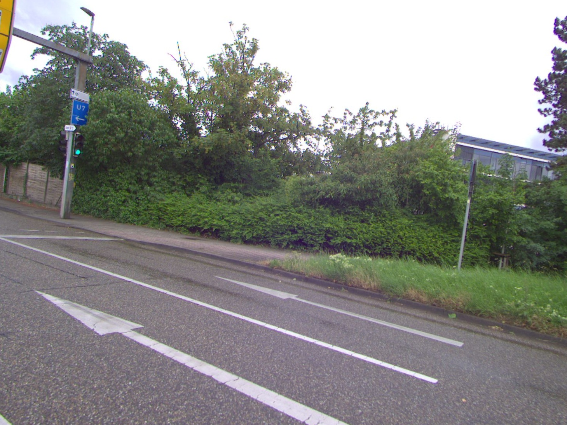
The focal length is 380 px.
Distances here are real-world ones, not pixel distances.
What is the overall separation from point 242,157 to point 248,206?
8.36 ft

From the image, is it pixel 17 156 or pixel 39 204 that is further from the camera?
pixel 17 156

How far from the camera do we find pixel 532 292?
279 inches

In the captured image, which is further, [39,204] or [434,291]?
[39,204]

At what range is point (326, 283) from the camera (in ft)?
27.8

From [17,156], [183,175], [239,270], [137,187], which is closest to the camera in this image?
[239,270]

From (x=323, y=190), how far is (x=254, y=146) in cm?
617

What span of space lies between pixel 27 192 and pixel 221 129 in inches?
456

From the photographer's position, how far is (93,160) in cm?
1587

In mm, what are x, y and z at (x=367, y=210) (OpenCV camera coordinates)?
(3146, -71, 14194)

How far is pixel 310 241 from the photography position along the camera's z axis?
46.7 ft

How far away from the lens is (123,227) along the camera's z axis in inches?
589

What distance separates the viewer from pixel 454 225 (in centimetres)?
1369

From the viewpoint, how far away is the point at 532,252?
1466 centimetres

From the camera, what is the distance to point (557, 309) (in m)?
6.55

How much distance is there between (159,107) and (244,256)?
9885mm

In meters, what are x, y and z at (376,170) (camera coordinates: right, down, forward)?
(3.54, -1.51, 14.27)

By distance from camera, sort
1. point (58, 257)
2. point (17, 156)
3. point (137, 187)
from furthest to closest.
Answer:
point (17, 156), point (137, 187), point (58, 257)

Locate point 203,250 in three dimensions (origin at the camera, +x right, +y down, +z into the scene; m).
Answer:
(-2.29, 1.05, 11.22)

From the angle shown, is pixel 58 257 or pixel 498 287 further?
pixel 58 257

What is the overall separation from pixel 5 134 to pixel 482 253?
2504cm

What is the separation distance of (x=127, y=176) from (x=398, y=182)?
1097cm

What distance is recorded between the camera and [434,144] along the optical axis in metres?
16.9
